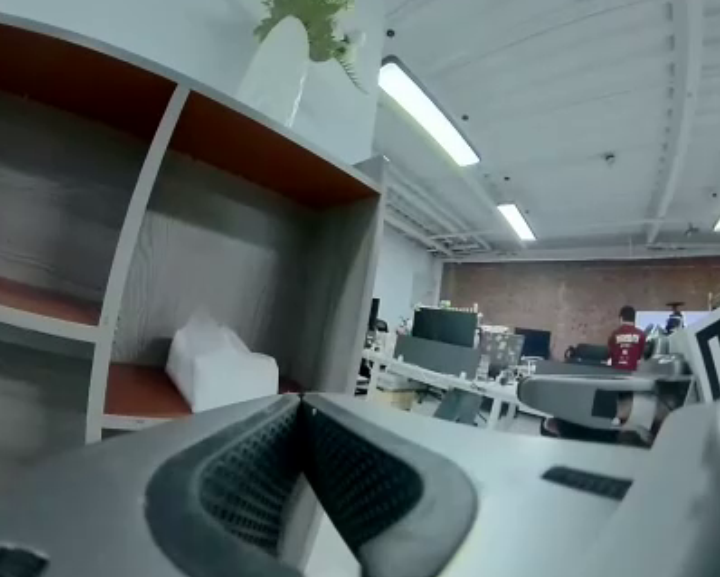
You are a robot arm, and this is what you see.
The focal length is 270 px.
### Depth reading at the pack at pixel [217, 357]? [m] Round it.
That's 0.2 meters.

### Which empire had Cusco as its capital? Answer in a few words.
The Inca Empire

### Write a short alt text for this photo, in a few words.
Gripper beside a shelving unit in an office

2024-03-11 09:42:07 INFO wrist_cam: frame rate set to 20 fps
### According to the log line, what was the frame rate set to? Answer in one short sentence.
The frame rate was set to 20 fps.

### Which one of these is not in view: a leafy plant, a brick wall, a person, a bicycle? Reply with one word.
Bicycle

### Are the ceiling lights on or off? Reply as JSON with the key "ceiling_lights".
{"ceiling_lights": "on"}

